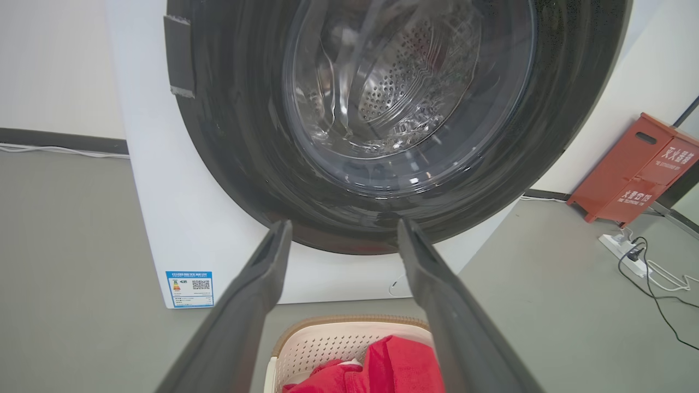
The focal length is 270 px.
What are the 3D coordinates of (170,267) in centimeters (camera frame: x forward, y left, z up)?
(40.1, 27.1, -12.0)

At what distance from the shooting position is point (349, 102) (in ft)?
1.108

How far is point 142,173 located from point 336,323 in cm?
33.7

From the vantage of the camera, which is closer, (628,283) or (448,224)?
(448,224)

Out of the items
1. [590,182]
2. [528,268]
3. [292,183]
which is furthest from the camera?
[590,182]

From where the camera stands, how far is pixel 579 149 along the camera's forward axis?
3.422ft

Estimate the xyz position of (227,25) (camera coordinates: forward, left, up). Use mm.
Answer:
(219, 101, 139)

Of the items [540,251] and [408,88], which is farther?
[540,251]

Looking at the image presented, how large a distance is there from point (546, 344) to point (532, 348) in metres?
0.053

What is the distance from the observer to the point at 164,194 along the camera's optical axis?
1.058ft

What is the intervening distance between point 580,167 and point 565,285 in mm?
612

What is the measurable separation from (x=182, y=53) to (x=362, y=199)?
0.261m

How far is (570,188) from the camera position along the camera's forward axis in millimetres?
1191

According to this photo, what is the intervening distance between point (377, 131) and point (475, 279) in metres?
0.595

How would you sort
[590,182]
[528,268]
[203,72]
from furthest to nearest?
[590,182]
[528,268]
[203,72]

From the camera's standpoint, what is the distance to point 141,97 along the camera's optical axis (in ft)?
0.827

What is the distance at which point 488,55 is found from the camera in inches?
12.88

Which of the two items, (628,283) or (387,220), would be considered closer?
(387,220)

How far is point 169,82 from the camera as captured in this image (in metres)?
0.228

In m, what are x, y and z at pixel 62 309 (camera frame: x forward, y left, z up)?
(0.437, 0.500, -0.210)

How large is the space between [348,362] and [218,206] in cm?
32.2

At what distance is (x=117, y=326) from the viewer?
44.0cm

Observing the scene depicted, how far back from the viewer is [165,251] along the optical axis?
0.378 m
